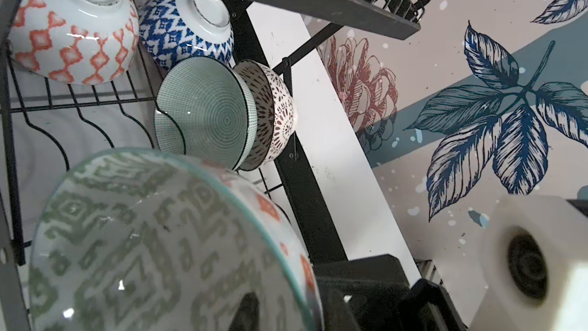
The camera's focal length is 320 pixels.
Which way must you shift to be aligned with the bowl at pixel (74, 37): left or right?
left
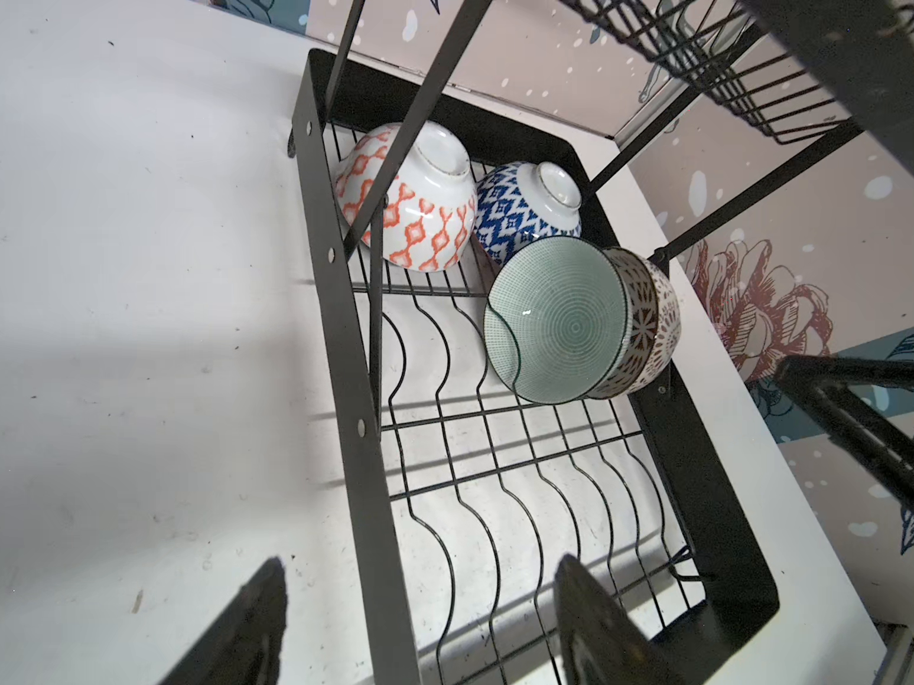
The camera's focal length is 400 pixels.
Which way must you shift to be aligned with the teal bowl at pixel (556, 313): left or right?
right
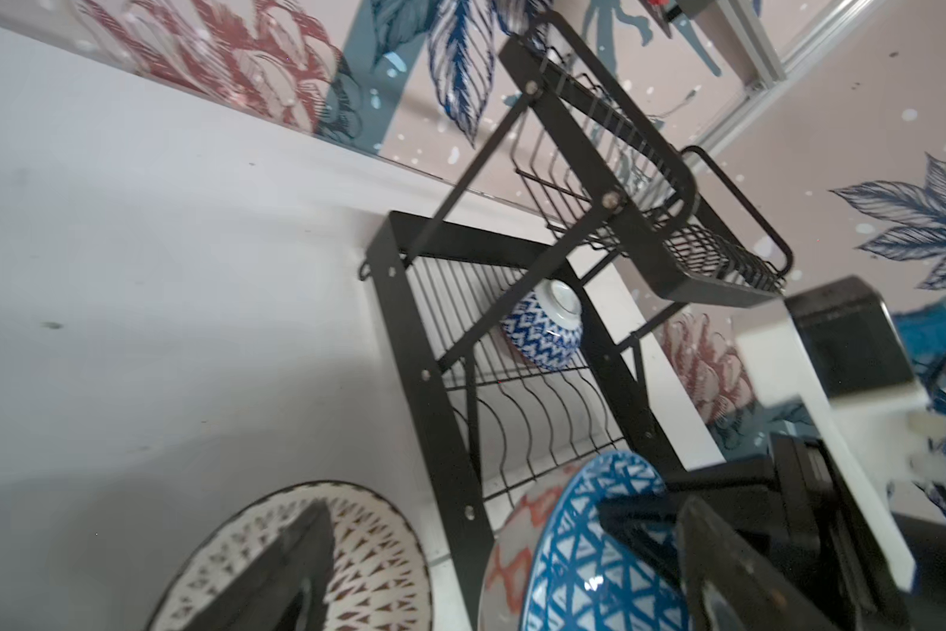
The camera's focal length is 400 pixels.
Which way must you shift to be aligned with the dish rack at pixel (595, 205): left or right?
right
